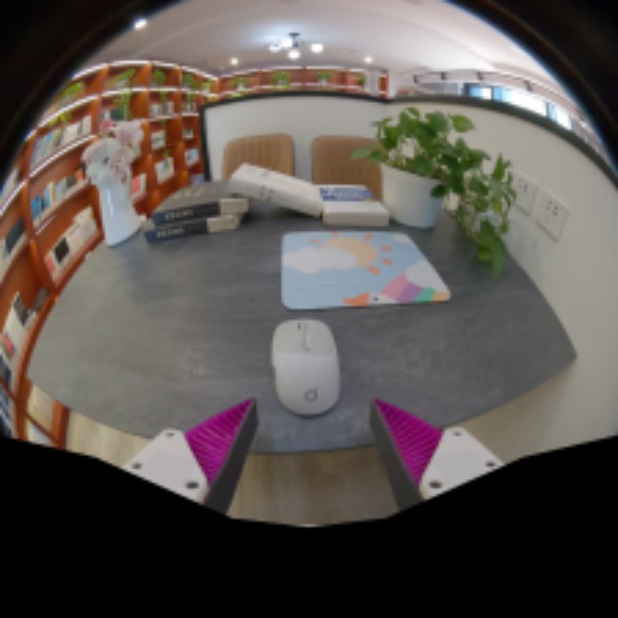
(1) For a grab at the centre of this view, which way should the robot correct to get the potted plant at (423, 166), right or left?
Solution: Right.
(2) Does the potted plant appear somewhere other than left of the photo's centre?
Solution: Yes.
